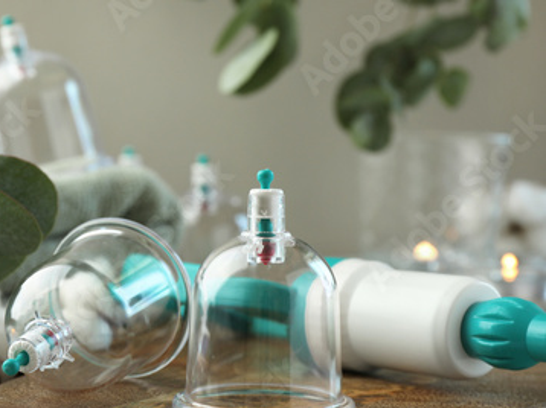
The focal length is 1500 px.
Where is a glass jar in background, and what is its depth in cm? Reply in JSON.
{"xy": [435, 201], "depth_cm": 88.7}
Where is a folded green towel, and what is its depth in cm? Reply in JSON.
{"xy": [107, 204], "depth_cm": 62.3}
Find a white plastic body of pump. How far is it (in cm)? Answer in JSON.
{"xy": [401, 318], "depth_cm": 51.4}
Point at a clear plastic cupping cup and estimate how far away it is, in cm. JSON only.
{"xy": [266, 329], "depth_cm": 48.8}
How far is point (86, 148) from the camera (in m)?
0.758
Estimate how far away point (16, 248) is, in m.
0.526
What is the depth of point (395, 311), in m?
0.516
